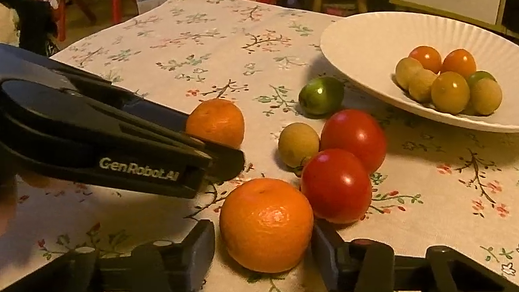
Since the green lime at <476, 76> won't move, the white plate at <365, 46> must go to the right in the image to meet it.
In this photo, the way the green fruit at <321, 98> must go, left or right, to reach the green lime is right.
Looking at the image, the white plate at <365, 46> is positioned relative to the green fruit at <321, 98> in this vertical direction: up.
